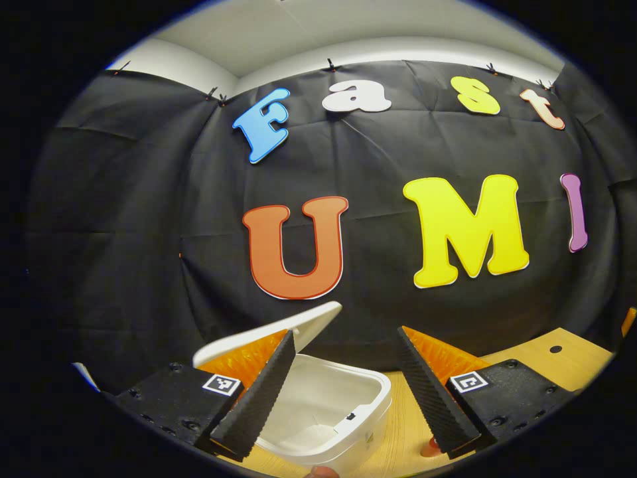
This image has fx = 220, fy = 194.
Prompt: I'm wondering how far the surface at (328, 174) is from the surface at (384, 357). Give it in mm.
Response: Roughly 581 millimeters.

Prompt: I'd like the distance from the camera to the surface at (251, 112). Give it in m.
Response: Roughly 0.670 meters.

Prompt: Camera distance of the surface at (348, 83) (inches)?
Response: Roughly 22.8 inches.

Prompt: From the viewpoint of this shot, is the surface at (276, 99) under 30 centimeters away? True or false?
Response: False.

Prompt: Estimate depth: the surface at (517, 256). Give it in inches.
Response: Roughly 14.6 inches.

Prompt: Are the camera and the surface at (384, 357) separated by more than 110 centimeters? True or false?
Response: False.

